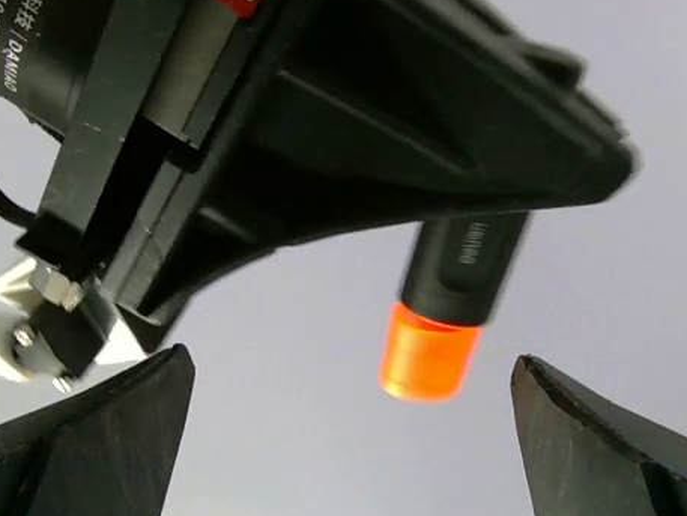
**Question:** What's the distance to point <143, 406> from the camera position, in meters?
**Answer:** 0.119m.

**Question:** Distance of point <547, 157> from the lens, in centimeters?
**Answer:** 12.4cm.

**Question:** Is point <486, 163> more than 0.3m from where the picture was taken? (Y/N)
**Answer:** N.

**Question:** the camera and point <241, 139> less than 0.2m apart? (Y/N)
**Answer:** Y.

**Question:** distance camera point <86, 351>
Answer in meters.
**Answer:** 0.188m.

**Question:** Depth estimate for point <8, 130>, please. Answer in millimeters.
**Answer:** 522mm.

